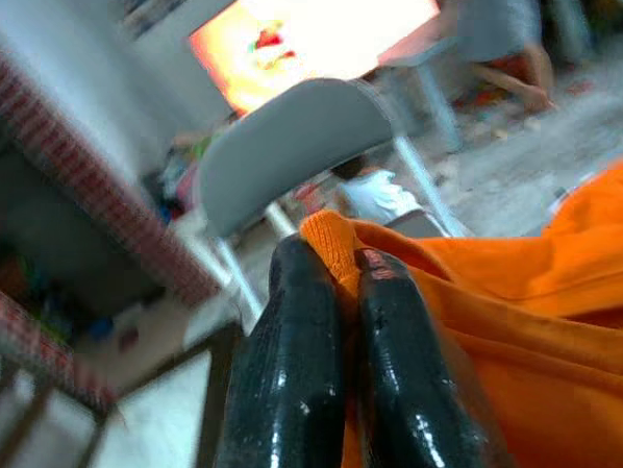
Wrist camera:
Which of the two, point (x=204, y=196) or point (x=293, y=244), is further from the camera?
Point (x=204, y=196) sits farther back.

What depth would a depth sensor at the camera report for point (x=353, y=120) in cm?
Maybe 83.3 cm.

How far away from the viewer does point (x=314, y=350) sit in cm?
6.1 cm from the camera.

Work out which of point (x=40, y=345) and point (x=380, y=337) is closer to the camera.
Point (x=380, y=337) is the nearer one.

